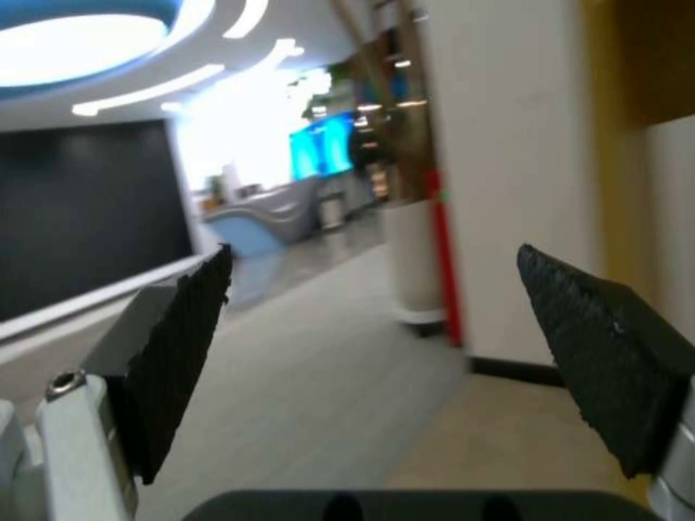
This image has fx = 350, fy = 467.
point 466,96 z distance from camera: 40.9 inches
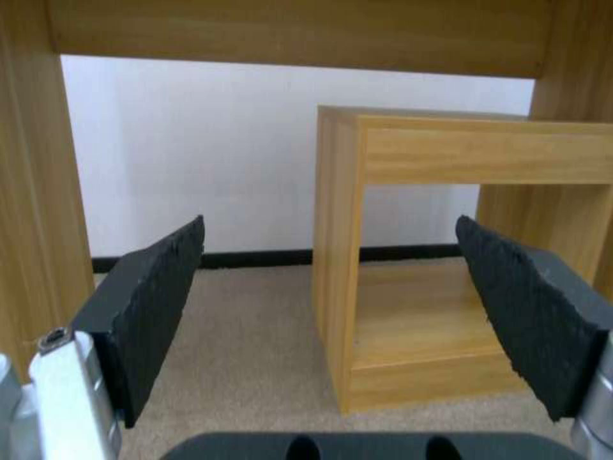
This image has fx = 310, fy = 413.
point 151,372 z distance from camera: 3.5 inches
